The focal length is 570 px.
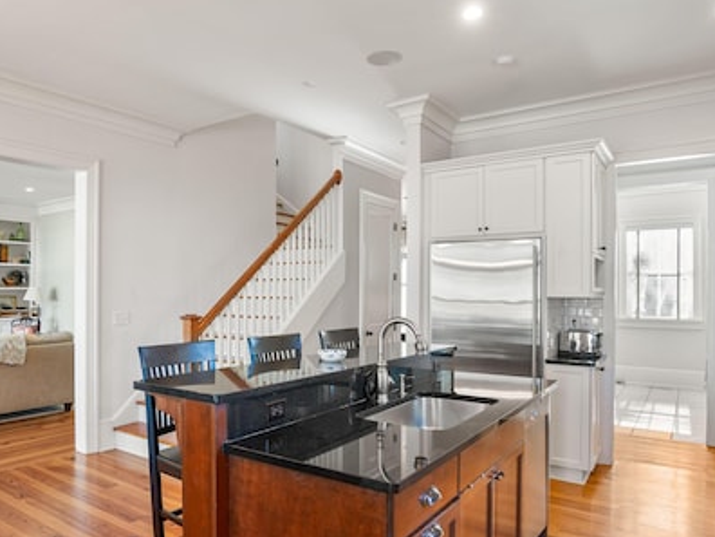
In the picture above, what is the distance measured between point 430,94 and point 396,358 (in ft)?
8.25

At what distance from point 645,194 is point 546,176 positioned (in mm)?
5092

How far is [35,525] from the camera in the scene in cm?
306

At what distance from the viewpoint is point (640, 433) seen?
595 cm

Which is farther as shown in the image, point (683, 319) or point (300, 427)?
point (683, 319)

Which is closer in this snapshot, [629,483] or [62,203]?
[629,483]

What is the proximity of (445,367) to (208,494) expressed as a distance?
1.80 metres

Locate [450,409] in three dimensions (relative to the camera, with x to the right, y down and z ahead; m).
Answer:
(0.41, 0.65, 2.71)

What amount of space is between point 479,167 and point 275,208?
2909 mm

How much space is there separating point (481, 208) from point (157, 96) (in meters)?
2.70

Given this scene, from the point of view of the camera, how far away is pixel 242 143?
6392 mm

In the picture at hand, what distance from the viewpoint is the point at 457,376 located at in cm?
350

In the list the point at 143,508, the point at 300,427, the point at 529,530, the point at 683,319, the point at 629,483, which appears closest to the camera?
the point at 300,427

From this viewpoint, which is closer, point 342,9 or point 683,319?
point 342,9

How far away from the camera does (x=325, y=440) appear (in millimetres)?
1879

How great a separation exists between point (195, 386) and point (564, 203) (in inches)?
130

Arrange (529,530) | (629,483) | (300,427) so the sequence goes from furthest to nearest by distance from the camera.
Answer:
(629,483) > (529,530) > (300,427)

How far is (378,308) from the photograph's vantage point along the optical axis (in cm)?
642

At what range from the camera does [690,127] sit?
4.65m

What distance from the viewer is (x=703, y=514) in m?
3.86

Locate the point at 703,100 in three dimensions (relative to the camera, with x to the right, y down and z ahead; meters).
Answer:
(2.44, -1.19, 4.61)

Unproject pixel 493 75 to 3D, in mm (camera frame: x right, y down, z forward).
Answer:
(928, -1351, 4297)

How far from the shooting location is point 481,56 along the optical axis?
396cm
